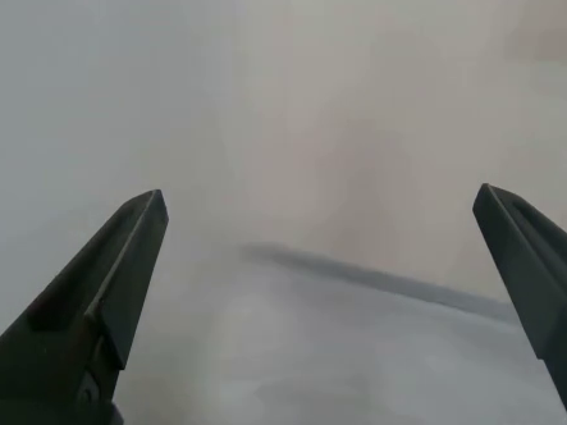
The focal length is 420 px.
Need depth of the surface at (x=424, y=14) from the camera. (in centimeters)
About 50.3 centimeters from the camera.
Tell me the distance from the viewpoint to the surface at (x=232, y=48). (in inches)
That's 23.3 inches.
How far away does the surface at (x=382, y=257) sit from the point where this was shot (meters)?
Maybe 0.779 meters.
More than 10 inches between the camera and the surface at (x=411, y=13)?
Yes
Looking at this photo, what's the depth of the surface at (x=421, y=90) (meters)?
It's about 0.562 meters away.
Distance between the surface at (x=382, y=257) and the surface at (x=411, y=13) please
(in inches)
Straight line: 16.9 inches.
